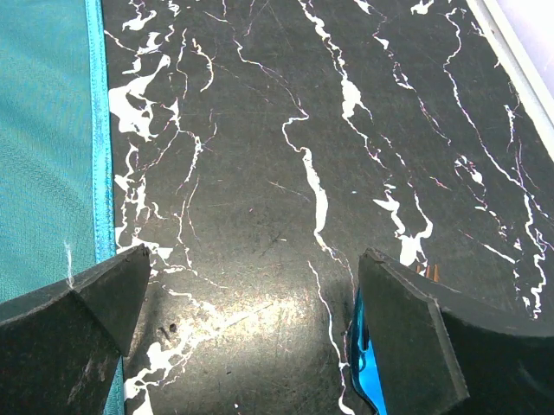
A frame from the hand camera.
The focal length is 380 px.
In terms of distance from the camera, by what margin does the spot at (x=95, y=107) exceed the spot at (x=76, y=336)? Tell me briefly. About 10.8 cm further away.
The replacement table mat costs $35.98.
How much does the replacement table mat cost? The replacement table mat costs $35.98.
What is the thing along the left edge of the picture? A teal cloth with a brighter blue edge
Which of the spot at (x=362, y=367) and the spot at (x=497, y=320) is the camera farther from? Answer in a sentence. My answer is the spot at (x=362, y=367).
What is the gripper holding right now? The gripper doesn't appear to be holding anything; its jaws are open with only the dark surface visible between them.
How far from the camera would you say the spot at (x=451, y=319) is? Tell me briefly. Approximately 7.7 cm.
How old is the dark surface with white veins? Can't tell from the photo
